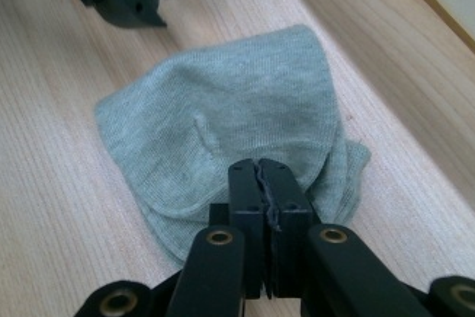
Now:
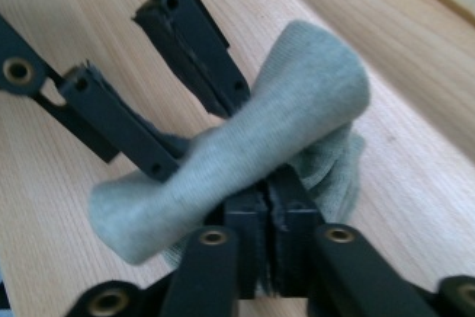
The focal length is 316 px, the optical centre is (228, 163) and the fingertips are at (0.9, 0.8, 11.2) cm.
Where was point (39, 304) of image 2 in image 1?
out of view
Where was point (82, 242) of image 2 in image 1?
[43, 202]
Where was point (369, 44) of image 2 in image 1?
[339, 22]
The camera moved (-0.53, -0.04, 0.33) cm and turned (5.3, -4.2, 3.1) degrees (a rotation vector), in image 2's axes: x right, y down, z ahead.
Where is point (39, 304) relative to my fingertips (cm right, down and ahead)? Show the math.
Match in image 1: out of view, so can't triangulate
Estimated depth ≈ 12.2 cm
Right of the camera = (x - centre x) · depth / focal length = (39 - 228) · 12.2 / 316 = -7.3 cm
Down from the camera = (y - centre y) · depth / focal length = (304 - 163) · 12.2 / 316 = 5.4 cm
From the fingertips = (right, down, depth) - fingertips = (-7.3, 5.4, 12.2) - (0.9, 0.8, 11.2) = (-8.2, 4.6, 1.0) cm
If I closed now, would that point be between the fingertips? no
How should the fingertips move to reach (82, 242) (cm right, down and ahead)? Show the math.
Match in image 1: (43, 202)
Lens distortion: small
Corrected for the turn = (43, 202) rotated by (-5.3, 4.2, -3.1) degrees = (73, 239)
Disparity in x = 73 - 82 = -9 px, too small to triangulate
Estimated depth ≈ 12.7 cm
Right of the camera = (x - centre x) · depth / focal length = (82 - 228) · 12.7 / 316 = -5.9 cm
Down from the camera = (y - centre y) · depth / focal length = (242 - 163) · 12.7 / 316 = 3.2 cm
From the fingertips = (right, down, depth) - fingertips = (-5.9, 3.2, 12.7) - (0.9, 0.8, 11.2) = (-6.8, 2.4, 1.5) cm
If I closed now, would that point be between the fingertips? no
